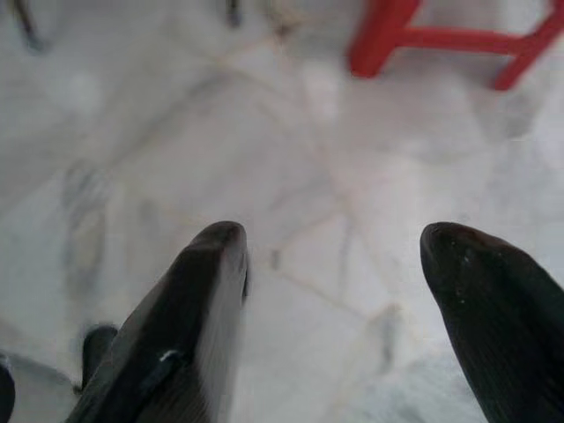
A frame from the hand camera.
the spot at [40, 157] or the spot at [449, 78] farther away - the spot at [449, 78]
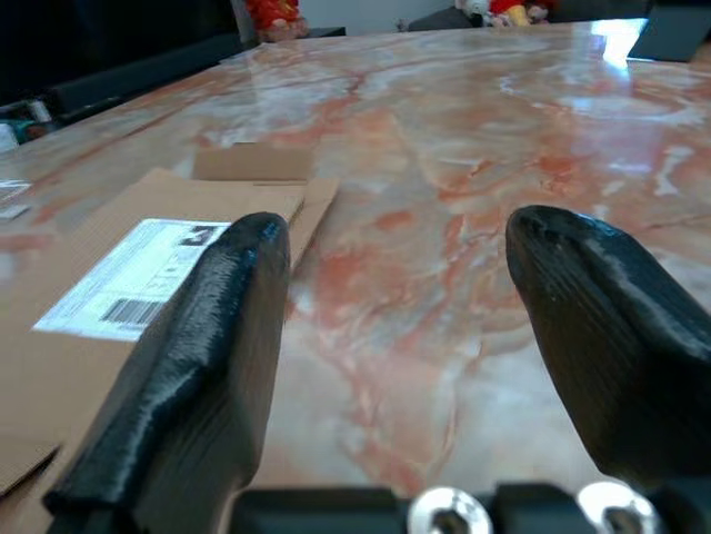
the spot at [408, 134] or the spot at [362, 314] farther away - the spot at [408, 134]
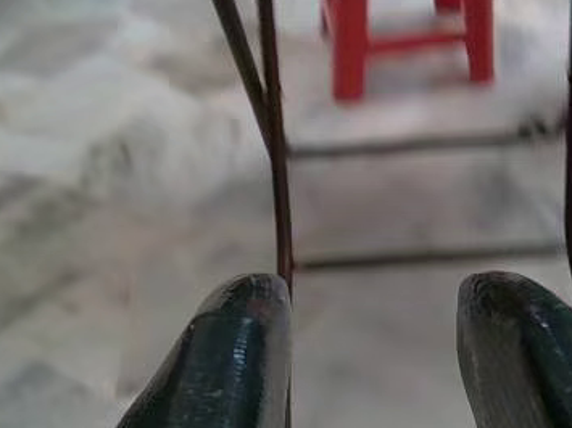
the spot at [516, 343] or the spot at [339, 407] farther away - the spot at [339, 407]
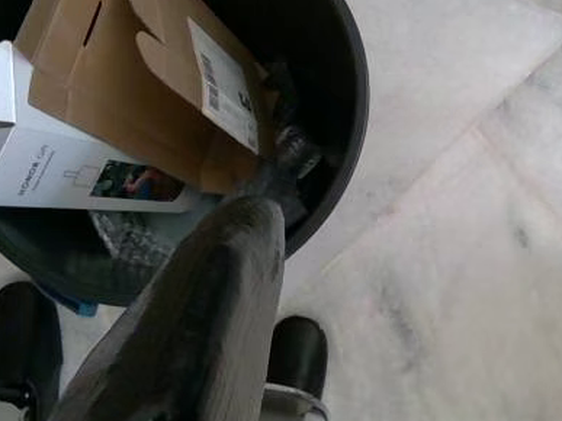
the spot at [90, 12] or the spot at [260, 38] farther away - the spot at [260, 38]
